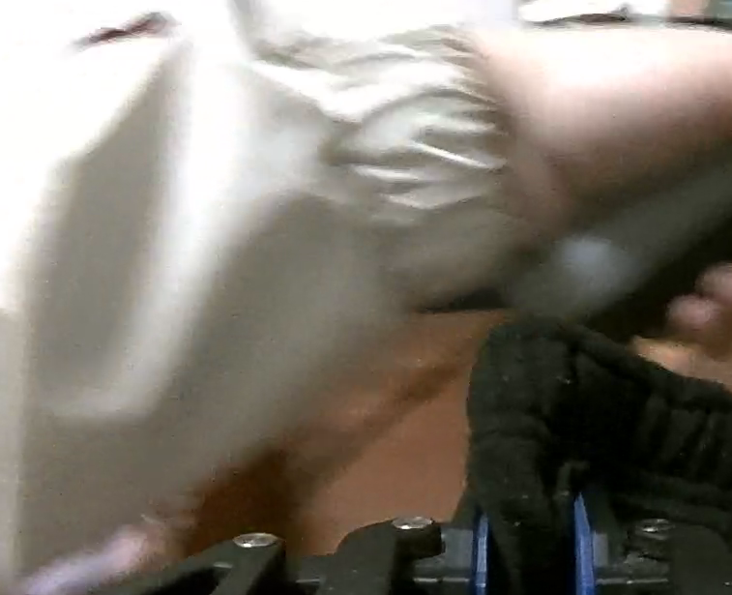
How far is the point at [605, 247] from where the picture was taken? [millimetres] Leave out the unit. 189
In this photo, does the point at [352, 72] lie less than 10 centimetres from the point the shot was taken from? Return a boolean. false
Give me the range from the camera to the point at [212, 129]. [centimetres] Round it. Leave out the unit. 17
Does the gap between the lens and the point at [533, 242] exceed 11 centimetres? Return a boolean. true
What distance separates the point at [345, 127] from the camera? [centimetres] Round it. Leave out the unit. 18
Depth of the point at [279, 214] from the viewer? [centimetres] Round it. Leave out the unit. 17
